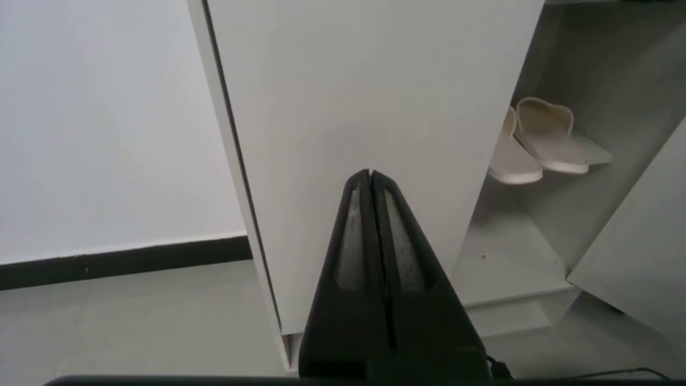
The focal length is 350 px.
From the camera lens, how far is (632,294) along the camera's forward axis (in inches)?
17.87

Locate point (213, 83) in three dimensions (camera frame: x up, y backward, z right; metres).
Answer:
(0.071, -0.217, -0.079)

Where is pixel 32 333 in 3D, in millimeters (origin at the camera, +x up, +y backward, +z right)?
(-233, -595, -527)

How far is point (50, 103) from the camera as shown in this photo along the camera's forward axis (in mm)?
457

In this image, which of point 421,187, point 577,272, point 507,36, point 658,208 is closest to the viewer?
point 507,36

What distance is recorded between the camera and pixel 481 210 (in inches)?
24.65

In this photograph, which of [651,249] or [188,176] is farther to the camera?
[188,176]

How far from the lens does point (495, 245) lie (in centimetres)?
57.4

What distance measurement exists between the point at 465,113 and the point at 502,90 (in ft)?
0.100

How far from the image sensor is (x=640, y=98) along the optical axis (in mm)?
394

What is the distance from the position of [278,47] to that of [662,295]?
0.528 meters

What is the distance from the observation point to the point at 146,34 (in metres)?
0.423

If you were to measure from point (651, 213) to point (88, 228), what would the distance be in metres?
0.813

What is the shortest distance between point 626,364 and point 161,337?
0.770 m

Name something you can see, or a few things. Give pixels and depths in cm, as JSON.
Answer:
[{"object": "floor", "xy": [129, 322], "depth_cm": 60.8}]

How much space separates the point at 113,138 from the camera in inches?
19.77

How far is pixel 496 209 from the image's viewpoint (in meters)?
0.628

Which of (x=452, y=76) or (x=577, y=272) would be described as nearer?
(x=452, y=76)
